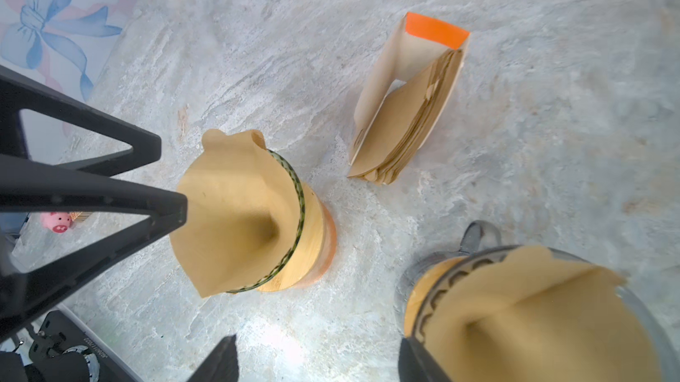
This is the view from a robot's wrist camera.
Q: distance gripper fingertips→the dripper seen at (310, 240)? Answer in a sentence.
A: Distance from the claw tips to the dripper seen at (310, 240) is estimated at 14.2 centimeters.
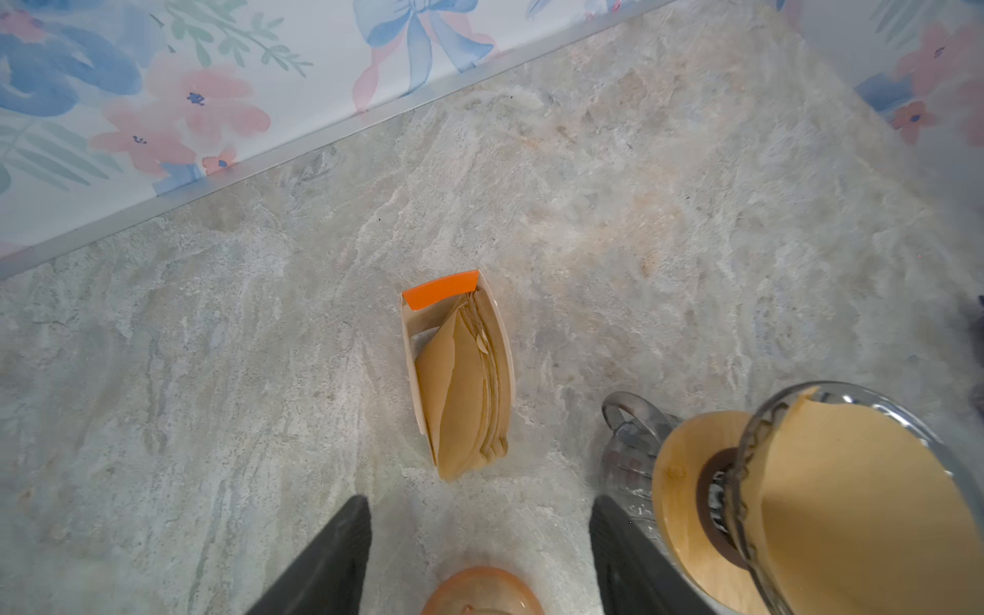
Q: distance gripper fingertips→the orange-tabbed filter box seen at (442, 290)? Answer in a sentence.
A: Distance from the claw tips to the orange-tabbed filter box seen at (442, 290) is estimated at 15.2 centimeters.
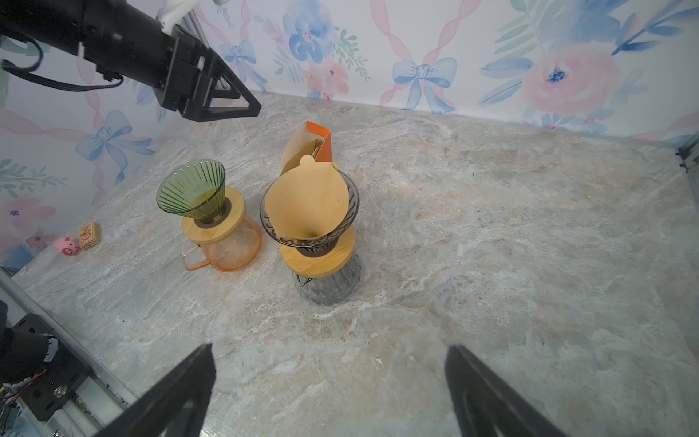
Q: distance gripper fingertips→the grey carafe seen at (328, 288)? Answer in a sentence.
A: Distance from the claw tips to the grey carafe seen at (328, 288) is estimated at 25.0 centimeters.
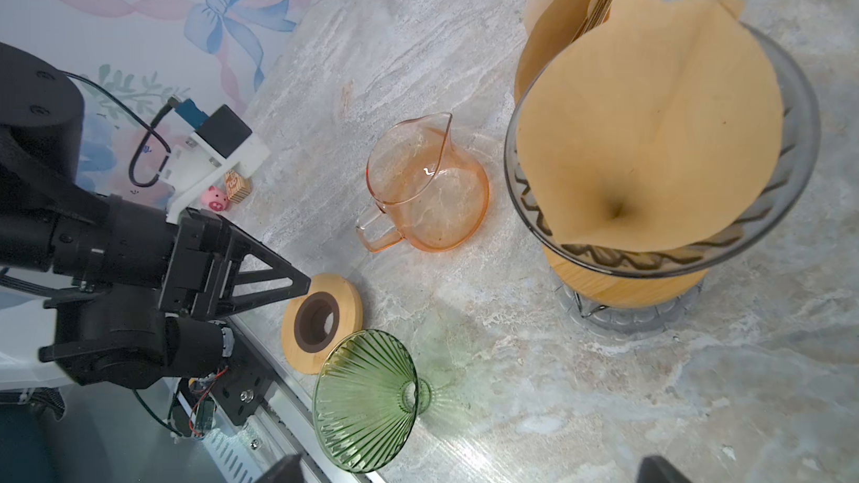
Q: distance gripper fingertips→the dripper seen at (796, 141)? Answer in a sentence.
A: Distance from the claw tips to the dripper seen at (796, 141) is estimated at 14.8 centimeters.
